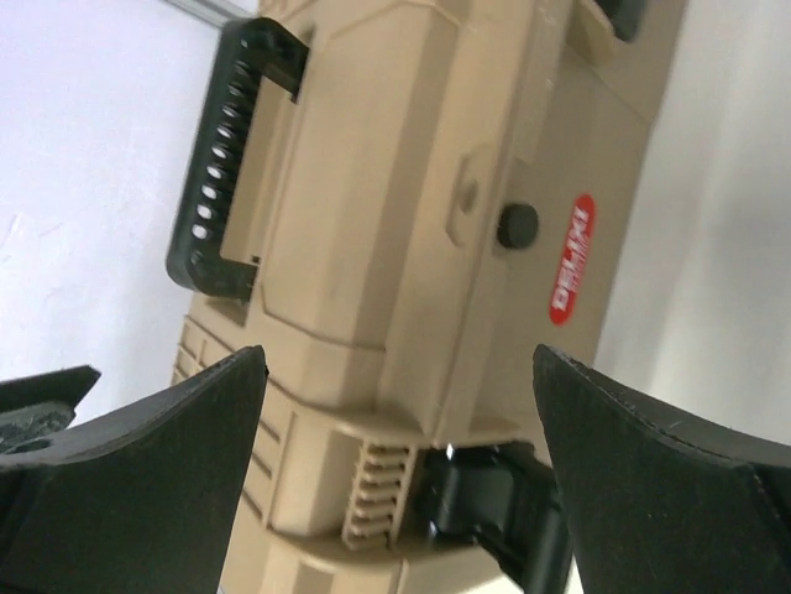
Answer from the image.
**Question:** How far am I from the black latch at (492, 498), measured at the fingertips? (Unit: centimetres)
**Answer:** 12.1 cm

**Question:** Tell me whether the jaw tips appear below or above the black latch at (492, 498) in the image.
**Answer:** above

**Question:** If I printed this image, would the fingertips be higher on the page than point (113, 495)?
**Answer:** yes

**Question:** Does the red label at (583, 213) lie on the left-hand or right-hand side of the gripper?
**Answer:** right

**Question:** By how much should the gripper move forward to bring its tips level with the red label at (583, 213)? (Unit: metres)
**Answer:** 0.134 m

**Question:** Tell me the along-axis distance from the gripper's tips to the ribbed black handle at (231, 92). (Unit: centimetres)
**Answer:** 17.4 cm

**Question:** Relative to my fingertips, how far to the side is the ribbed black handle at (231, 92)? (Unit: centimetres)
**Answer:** left by 8.9 cm

